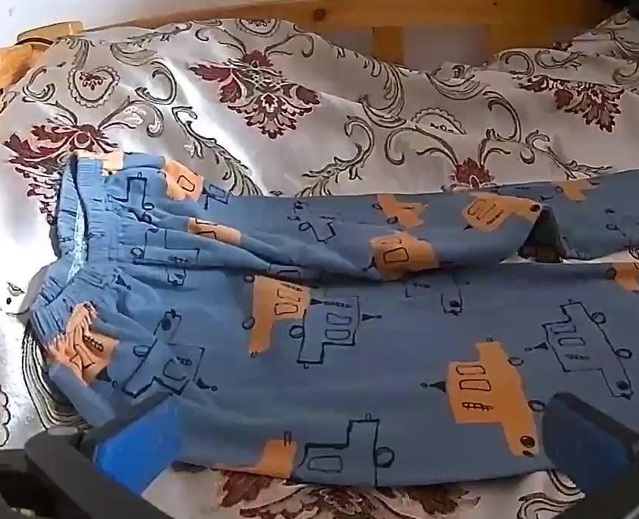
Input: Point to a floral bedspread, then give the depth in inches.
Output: column 282, row 99, 23.1 inches
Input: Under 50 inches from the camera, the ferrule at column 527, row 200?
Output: Ferrule not visible.
